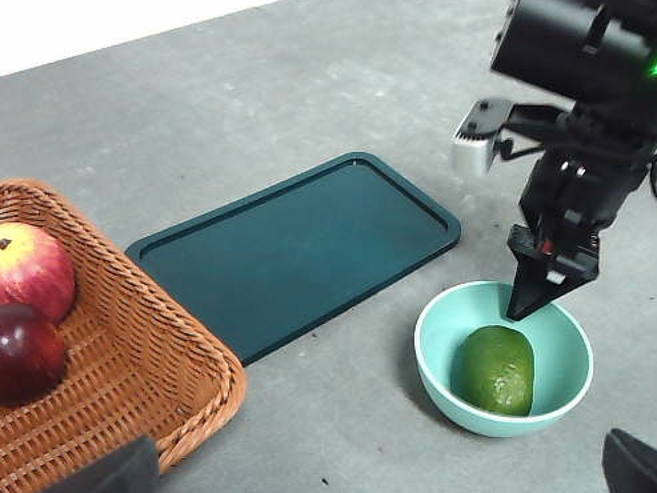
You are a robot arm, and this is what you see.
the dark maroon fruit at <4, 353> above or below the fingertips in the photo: above
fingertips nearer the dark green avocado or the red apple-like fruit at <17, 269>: dark green avocado
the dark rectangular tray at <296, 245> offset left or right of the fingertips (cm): 7.8 to the left
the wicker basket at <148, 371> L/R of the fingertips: left
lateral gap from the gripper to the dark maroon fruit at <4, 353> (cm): 23.4 to the left
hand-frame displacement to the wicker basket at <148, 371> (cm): 16.6 to the left, 12.3 down, 27.9 forward
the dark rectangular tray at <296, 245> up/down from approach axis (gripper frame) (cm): 6.9 down
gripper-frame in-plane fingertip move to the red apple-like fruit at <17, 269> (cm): 24.5 to the left, 5.0 down
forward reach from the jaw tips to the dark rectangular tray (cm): 41.8
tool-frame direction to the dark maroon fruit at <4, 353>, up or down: down
